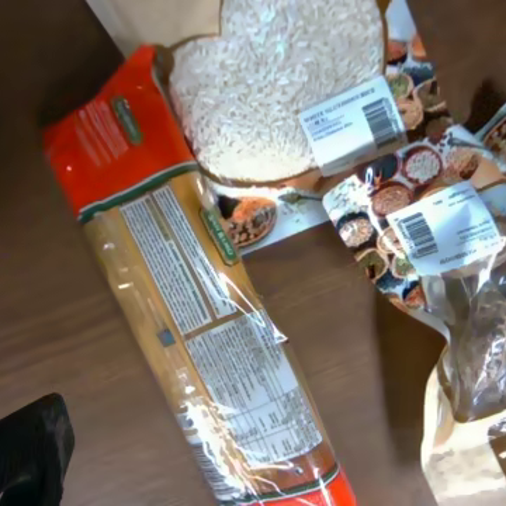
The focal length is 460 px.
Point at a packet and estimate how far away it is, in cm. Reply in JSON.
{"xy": [214, 345], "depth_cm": 24.1}
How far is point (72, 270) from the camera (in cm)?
28.6
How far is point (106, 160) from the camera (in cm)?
22.7
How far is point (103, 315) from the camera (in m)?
0.288
